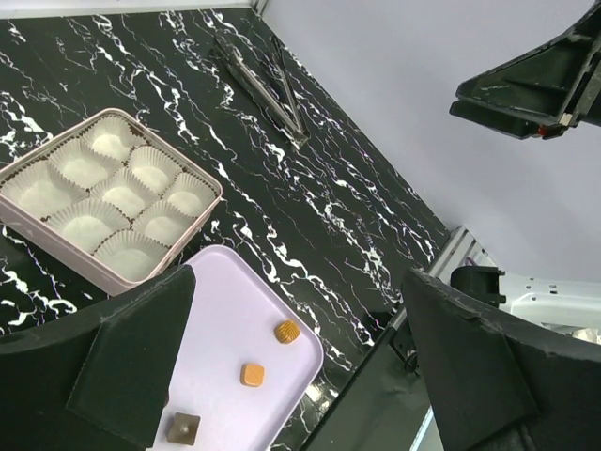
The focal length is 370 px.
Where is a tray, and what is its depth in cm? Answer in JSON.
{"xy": [105, 180], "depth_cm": 44.0}
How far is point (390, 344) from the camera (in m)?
0.573
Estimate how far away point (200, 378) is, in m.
0.413
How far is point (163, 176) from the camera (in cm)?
49.8
